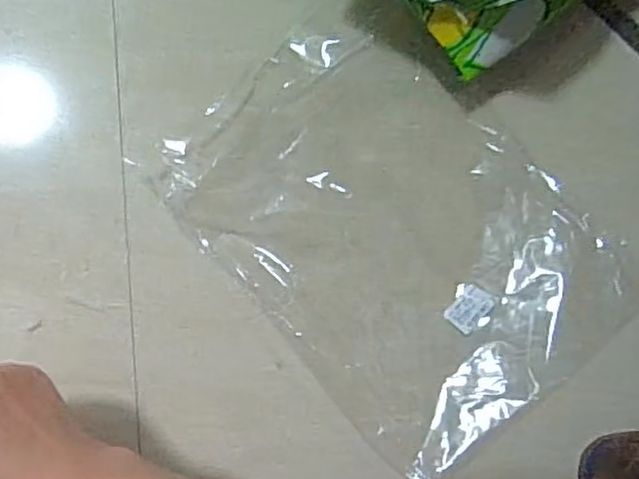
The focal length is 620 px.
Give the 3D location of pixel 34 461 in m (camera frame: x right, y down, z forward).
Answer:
(-0.141, 0.109, 0.285)

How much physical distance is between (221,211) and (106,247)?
9.4cm

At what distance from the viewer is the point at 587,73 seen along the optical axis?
1.792ft

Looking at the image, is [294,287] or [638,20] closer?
[294,287]

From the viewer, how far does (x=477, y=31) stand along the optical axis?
0.479m

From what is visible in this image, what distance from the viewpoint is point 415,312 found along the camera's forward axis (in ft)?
1.678

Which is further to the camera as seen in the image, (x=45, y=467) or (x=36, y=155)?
(x=36, y=155)

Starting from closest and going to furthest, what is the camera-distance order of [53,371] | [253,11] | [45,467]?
[45,467]
[53,371]
[253,11]

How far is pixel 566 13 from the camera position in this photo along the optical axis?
0.504 meters

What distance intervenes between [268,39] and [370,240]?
17.6 centimetres

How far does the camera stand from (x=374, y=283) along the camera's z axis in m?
0.511

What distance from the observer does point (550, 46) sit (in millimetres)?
521

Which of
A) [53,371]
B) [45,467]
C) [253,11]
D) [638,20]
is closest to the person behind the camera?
[45,467]

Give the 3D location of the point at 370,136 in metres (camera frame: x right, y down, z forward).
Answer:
(0.040, -0.081, 0.513)

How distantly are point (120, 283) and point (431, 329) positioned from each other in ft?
0.828

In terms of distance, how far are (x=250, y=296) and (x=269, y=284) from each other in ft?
0.057

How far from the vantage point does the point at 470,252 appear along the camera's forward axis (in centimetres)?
51.8

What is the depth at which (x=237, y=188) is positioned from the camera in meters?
0.487

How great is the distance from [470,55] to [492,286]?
17.8cm

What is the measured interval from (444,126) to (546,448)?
28.1 centimetres

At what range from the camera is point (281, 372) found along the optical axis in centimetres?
48.7

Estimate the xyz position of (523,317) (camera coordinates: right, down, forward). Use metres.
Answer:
(0.163, 0.064, 0.505)
